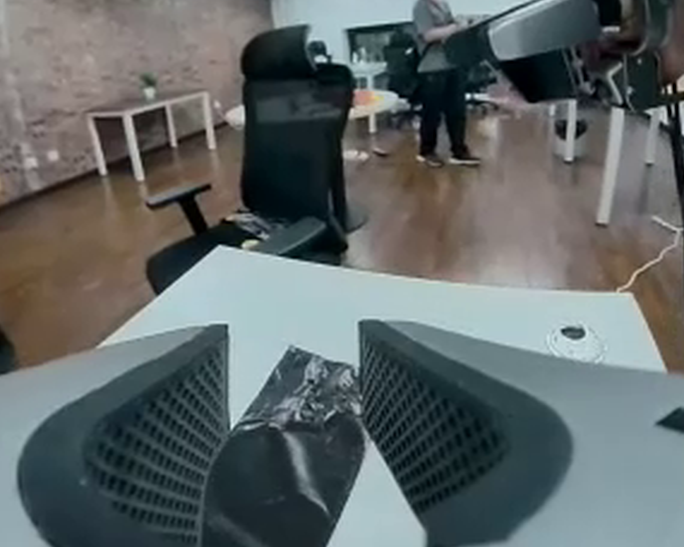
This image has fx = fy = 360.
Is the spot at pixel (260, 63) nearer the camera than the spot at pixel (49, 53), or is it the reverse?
spot at pixel (260, 63)

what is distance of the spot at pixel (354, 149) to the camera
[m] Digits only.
3.63

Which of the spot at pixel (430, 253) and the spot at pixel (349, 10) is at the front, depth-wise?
spot at pixel (430, 253)

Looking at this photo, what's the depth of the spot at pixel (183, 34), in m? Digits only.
3.86

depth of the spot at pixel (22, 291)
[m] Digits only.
1.69

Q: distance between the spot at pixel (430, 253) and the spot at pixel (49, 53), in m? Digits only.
3.87

